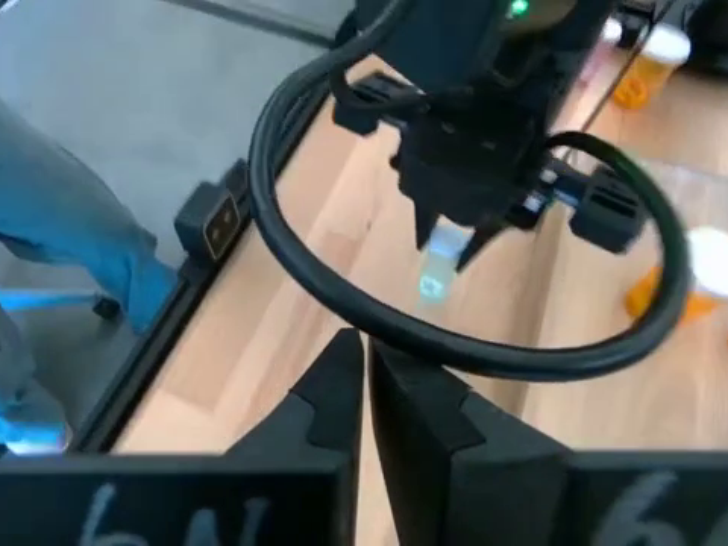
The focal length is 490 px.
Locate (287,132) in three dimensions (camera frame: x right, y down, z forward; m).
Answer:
(-0.076, -0.138, 0.478)

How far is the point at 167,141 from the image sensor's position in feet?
4.950

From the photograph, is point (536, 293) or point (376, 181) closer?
point (536, 293)

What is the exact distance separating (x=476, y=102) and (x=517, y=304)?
21.0 cm

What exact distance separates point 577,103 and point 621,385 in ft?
1.072

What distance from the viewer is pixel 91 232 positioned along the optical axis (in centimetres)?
87.0

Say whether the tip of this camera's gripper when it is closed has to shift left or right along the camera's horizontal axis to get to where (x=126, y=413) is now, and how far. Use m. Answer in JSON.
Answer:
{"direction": "left", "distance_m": 0.171}

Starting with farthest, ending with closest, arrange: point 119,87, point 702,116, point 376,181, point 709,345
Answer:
point 119,87 > point 702,116 > point 376,181 > point 709,345

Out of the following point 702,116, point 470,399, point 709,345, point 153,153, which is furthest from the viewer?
point 153,153

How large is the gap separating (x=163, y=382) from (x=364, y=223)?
21.1 cm

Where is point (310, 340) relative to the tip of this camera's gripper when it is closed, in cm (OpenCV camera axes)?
(-4.3, 3.3, 26.6)

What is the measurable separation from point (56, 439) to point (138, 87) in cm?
118.2

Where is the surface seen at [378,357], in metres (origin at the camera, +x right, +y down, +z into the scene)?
(0.002, 0.016, 0.094)

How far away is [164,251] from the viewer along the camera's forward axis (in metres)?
1.310

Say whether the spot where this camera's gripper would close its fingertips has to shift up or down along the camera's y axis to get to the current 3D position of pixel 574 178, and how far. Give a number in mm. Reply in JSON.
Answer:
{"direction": "up", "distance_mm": 68}

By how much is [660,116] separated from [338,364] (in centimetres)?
57.4

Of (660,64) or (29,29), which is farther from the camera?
(29,29)

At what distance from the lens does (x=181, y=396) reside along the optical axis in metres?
0.346

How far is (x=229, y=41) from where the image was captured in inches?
69.68

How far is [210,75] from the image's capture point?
167.4 centimetres

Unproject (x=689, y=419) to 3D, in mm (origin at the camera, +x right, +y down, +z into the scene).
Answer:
(204, 92, 326)

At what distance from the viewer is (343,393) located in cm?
7.5

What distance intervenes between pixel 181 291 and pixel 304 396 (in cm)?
33.9

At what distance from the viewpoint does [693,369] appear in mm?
344

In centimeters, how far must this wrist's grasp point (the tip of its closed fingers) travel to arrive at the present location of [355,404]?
3.8

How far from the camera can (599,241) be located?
0.855 feet

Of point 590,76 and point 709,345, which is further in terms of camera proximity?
point 590,76
